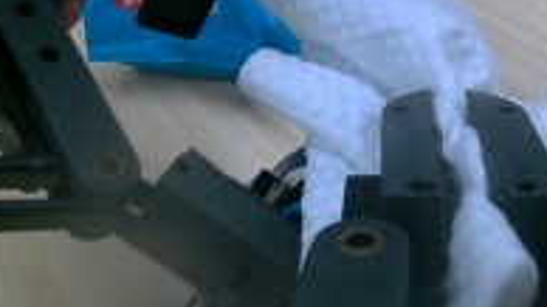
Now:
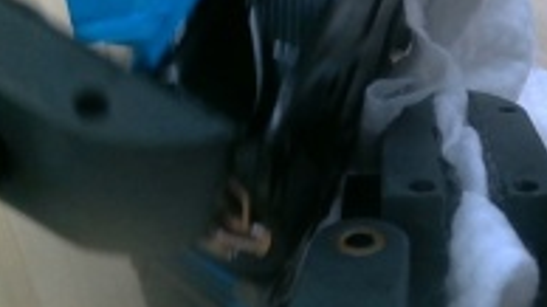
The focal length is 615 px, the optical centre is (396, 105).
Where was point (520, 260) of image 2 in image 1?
moved
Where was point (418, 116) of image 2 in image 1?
on the gripper
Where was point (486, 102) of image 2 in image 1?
on the gripper
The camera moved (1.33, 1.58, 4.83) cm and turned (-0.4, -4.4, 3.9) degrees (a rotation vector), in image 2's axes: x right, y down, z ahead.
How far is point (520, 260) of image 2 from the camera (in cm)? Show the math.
Match in image 1: it moved, so can't triangulate
Estimated depth ≈ 7.1 cm
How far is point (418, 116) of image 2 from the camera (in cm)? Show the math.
Match in image 1: it moves with the camera, so can't triangulate
Estimated depth ≈ 9.2 cm
